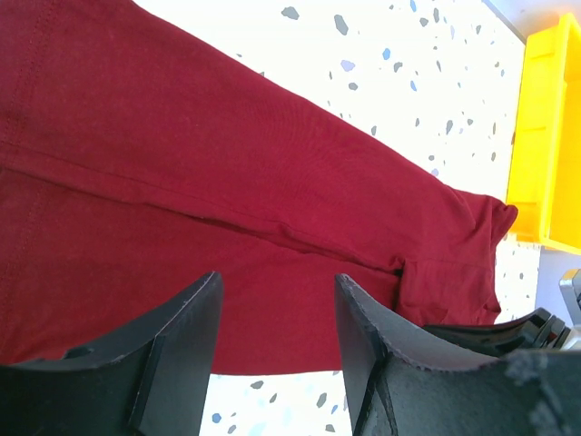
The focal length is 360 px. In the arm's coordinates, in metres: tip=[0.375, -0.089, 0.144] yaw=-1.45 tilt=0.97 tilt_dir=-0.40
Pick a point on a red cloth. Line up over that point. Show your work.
Red cloth: pixel (158, 163)
Going straight down, the gripper lands at: (176, 248)
Gap right in the picture ≈ -0.012 m
Gap up in the picture ≈ 0.058 m
Picture right, in the arm's axes = (cos(yaw), sin(yaw)) = (cos(-1.45), sin(-1.45)) = (0.121, -0.993)
Picture up, in the arm's axes = (-sin(yaw), cos(yaw)) = (0.993, 0.121)
Move = gap right × picture right + gap up × picture up = -0.012 × (0.121, -0.993) + 0.058 × (0.993, 0.121) = (0.056, 0.019) m
Target = tip + move = (0.375, -0.089) + (0.056, 0.019) = (0.431, -0.070) m
Length of the move = √(0.056² + 0.019²) = 0.059 m
Lined up already (within 0.02 m)? 0.059 ≥ 0.02, so no
